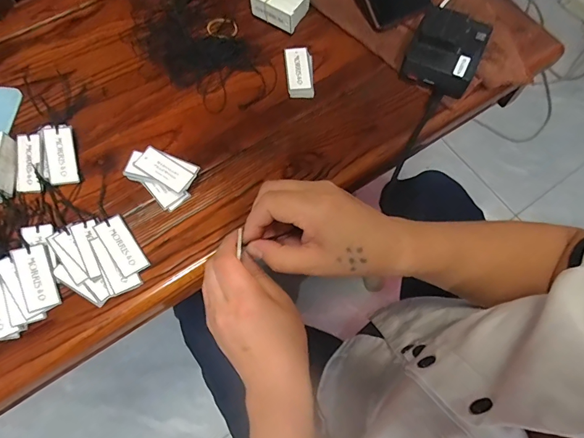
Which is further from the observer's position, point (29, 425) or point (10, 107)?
point (29, 425)

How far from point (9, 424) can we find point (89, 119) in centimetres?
92.8

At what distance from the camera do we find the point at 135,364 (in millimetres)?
993

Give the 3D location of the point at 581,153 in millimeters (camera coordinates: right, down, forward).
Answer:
(893, -201, 1238)

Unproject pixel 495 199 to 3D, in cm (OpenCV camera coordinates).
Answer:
(60.8, -5.8, 119.7)

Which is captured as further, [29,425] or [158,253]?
[29,425]

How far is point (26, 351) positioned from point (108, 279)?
0.294 feet

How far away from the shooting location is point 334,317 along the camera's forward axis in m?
0.999

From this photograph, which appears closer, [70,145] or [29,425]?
[70,145]

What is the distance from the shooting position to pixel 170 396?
966mm

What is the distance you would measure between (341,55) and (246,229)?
0.265m

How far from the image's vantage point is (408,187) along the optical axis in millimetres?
758

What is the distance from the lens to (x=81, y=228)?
370 millimetres

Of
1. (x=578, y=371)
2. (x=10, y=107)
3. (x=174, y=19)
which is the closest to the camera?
(x=578, y=371)

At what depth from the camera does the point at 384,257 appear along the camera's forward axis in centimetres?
29.5

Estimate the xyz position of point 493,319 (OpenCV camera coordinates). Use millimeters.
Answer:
(137, 68, 273)

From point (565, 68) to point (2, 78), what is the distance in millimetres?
1634

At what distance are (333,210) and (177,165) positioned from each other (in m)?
0.184

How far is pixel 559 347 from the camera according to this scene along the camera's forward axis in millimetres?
212

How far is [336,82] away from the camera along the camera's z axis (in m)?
0.447

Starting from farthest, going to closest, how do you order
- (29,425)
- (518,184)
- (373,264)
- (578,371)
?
(518,184), (29,425), (373,264), (578,371)

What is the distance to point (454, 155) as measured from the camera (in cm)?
121.8

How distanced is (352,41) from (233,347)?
361 mm
